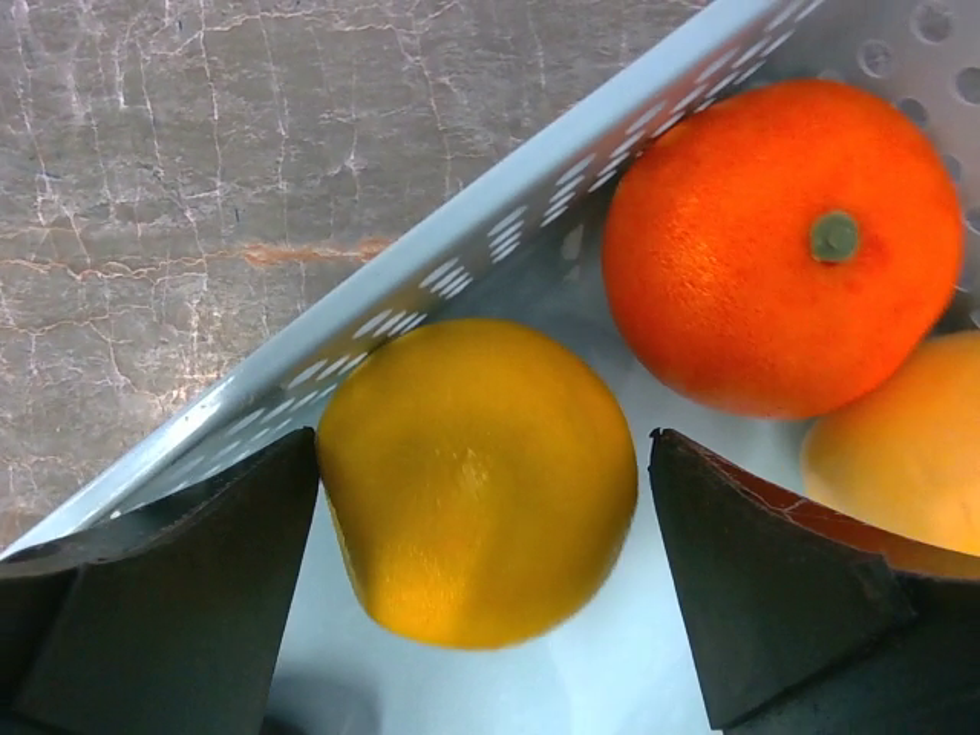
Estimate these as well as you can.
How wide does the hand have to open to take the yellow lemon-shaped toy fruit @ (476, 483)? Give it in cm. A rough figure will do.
About 7 centimetres.

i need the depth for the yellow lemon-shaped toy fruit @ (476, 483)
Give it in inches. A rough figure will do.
About 5 inches.

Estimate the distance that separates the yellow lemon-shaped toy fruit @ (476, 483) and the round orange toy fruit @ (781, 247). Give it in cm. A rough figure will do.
About 8 centimetres.

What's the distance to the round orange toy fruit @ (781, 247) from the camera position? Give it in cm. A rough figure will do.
About 12 centimetres.

